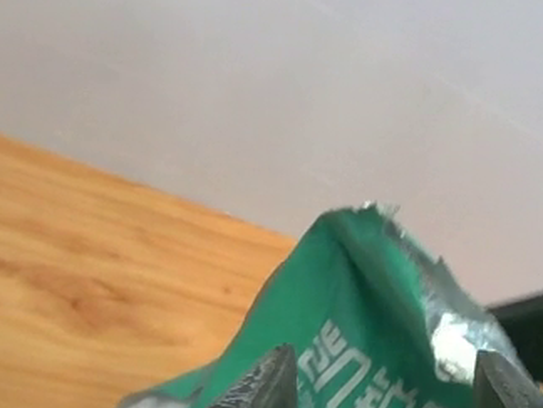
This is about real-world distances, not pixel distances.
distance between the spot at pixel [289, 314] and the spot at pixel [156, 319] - 0.422 metres.
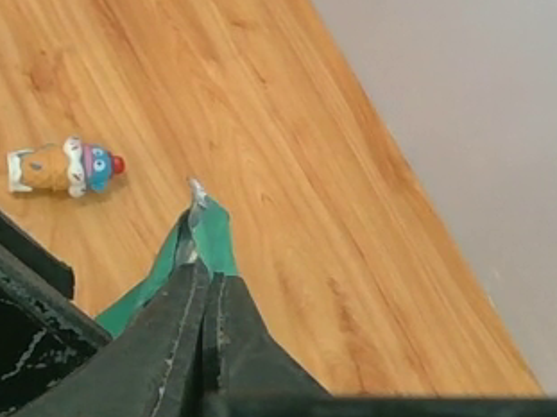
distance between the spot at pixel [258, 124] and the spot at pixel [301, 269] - 0.129 metres.
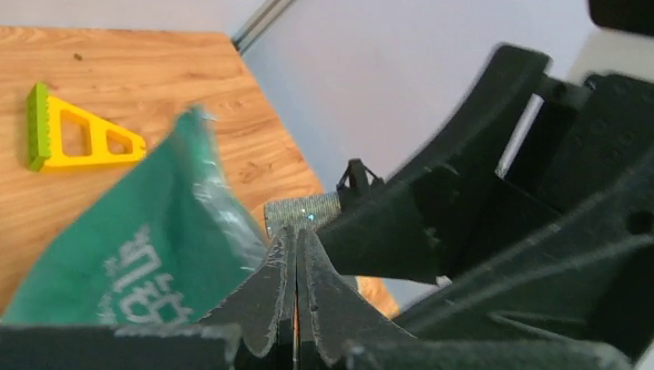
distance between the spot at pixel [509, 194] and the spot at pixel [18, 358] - 0.187 metres.
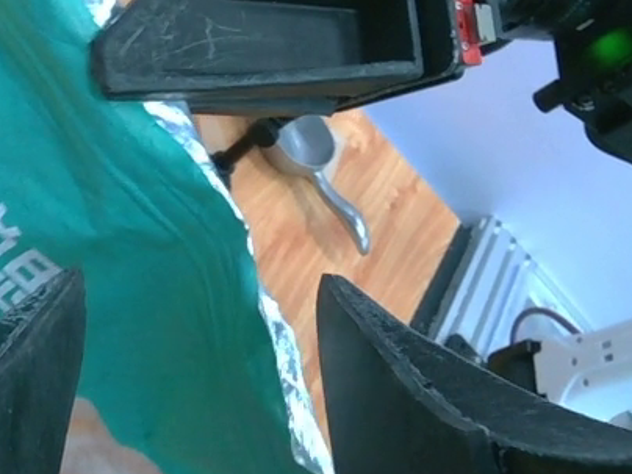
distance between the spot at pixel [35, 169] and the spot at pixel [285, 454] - 0.086 metres.
